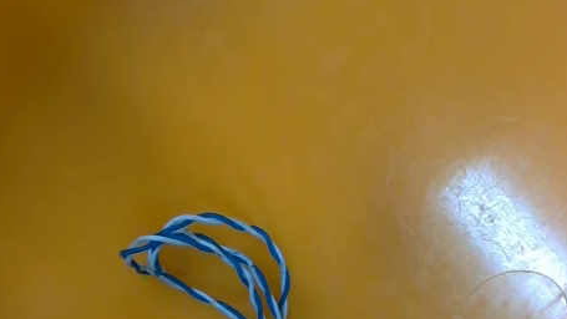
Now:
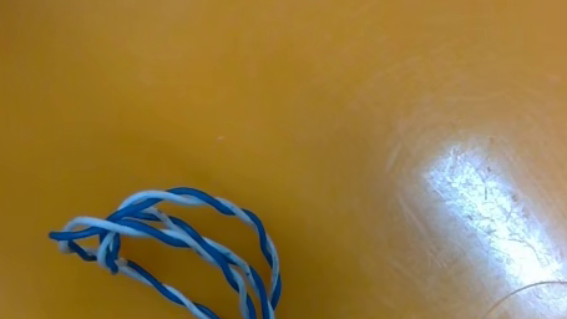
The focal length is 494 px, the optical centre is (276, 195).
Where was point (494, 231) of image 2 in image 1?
[468, 233]
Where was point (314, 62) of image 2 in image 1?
[326, 116]
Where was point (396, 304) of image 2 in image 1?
[397, 293]
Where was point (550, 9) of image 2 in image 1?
[497, 69]
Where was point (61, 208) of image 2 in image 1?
[145, 230]
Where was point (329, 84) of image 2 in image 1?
[338, 131]
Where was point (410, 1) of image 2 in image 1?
[394, 69]
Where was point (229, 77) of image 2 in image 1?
[266, 130]
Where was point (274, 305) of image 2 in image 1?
moved
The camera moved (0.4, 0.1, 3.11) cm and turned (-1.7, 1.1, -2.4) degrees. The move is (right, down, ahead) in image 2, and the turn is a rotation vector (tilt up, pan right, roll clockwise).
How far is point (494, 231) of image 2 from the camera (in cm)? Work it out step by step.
In image 1: (468, 233)
Lens distortion: small
Corrected for the turn = (468, 233) rotated by (1.7, -1.1, 2.4) degrees = (455, 226)
Parallax in x = 455 − 494 = -39 px
Pixels from centre = 455 − 276 = 179 px
Depth = (focal length × move right − pixels from centre × move ahead) ÷ parallax = (494 × 0.4 − 179 × 3.11) ÷ (-39) = (197.6 − 556.69) ÷ (-39) = -359.09 ÷ (-39) = 9.2 cm
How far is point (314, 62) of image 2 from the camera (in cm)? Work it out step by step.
In image 1: (326, 116)
Lens distortion: small
Corrected for the turn = (326, 116) rotated by (1.7, -1.1, 2.4) degrees = (320, 103)
Parallax in y = 103 − 62 = 41 px
Pixels from centre = 103 − 195 = -92 px
Depth = (focal length × move down − pixels from centre × move ahead) ÷ parallax = (494 × 0.1 − (-92) × 3.11) ÷ 41 = (49.4 − (-286.12)) ÷ 41 = 335.52 ÷ 41 = 8.2 cm
